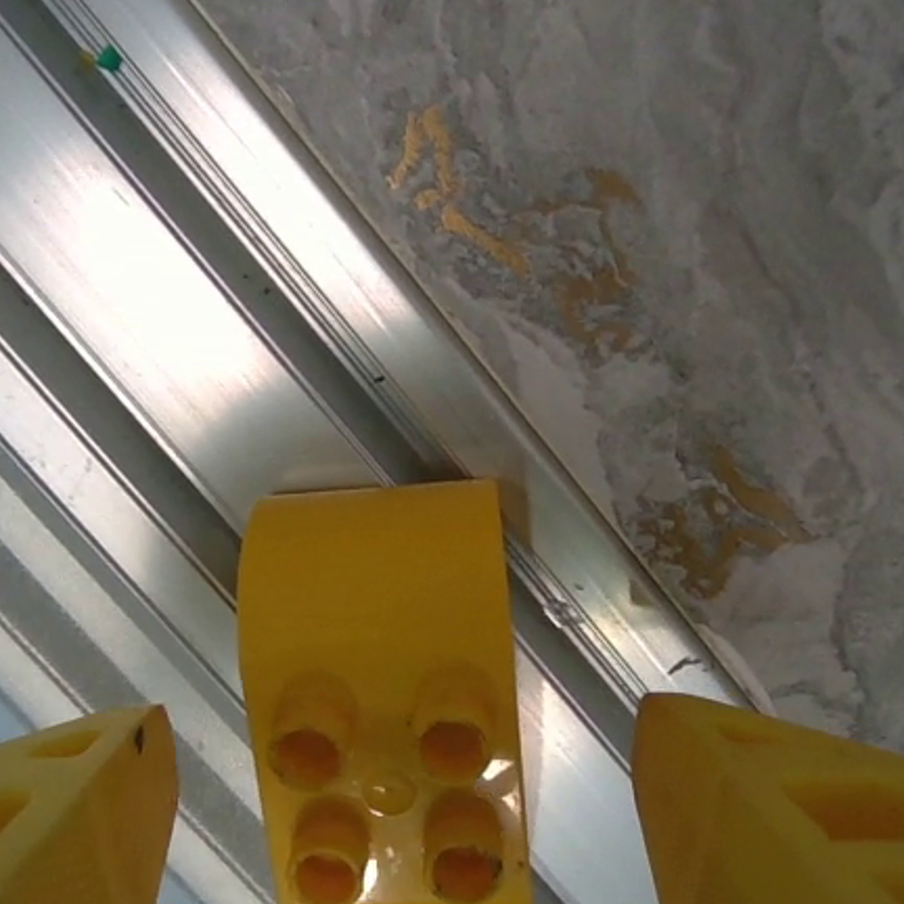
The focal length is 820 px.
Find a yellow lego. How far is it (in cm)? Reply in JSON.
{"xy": [377, 637], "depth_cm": 9.3}
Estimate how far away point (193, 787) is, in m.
0.126
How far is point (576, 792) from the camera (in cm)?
11.7
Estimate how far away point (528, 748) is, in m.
0.117
